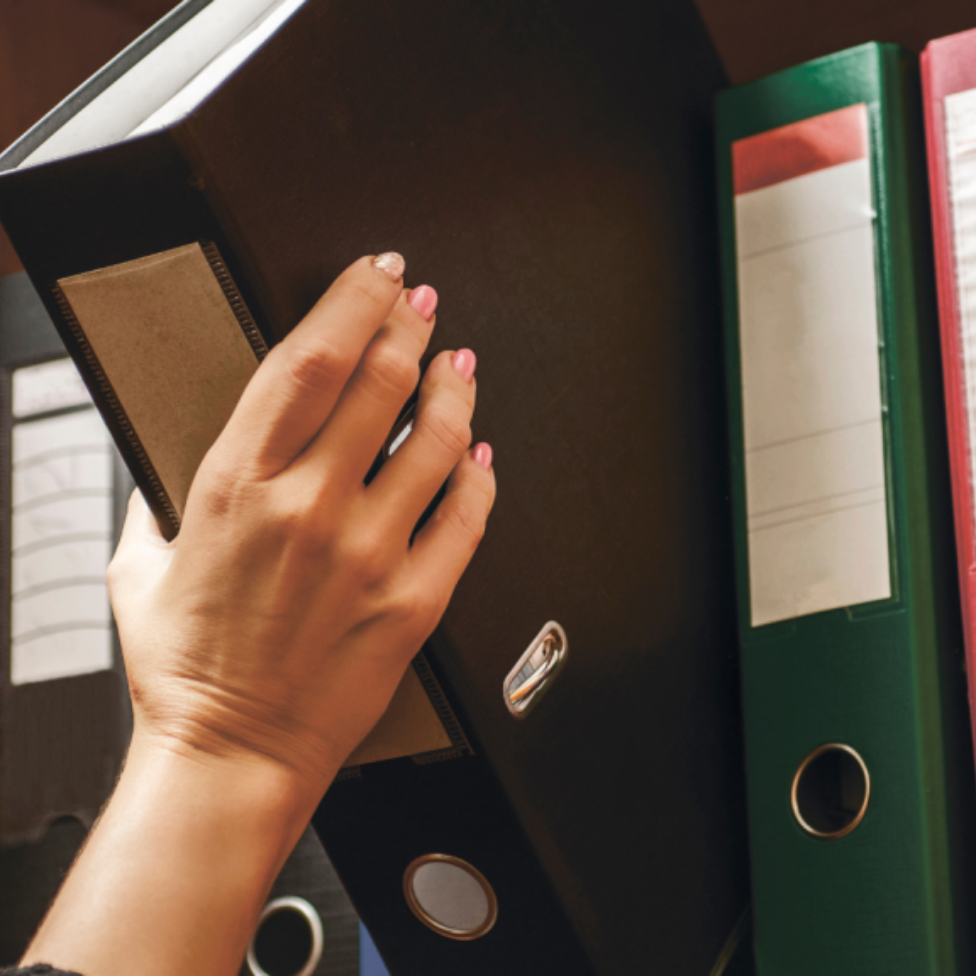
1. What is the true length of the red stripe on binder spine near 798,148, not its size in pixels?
The longest side of the red stripe on binder spine near 798,148 is approximately 5.6 centimeters.
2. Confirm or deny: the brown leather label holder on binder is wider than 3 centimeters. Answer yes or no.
Yes
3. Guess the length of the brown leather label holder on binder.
The longest side of the brown leather label holder on binder is approximately 17.3 centimeters.
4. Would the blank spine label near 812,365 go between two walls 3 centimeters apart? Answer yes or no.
No
